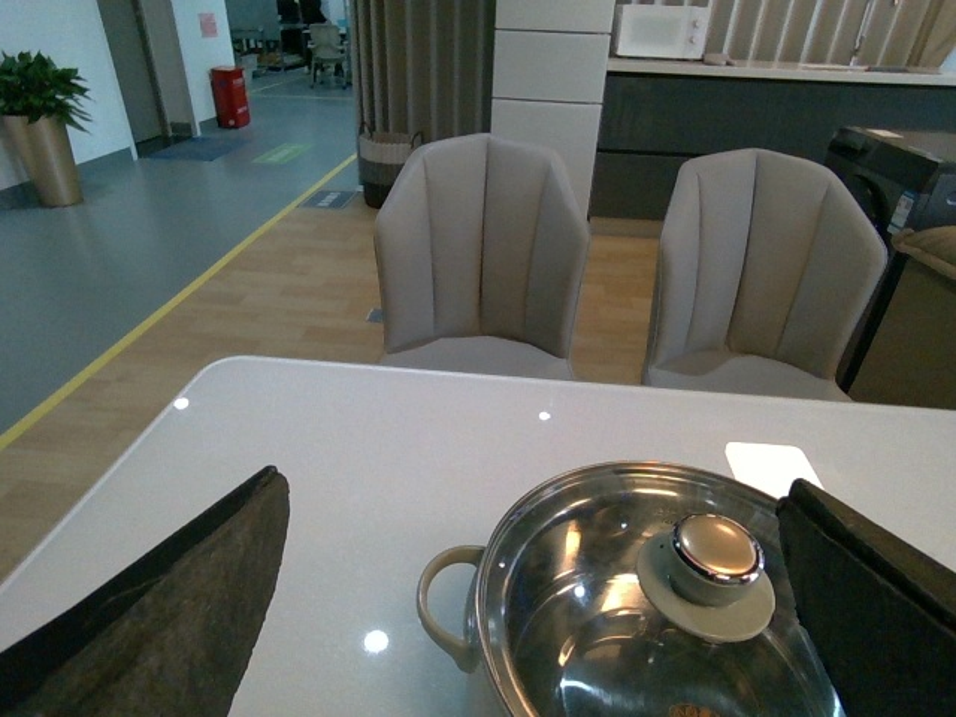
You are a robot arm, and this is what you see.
How far must the arm move sideways so the gripper is aligned with the pot at [569, 631], in centimetres?
5.6cm to the right.
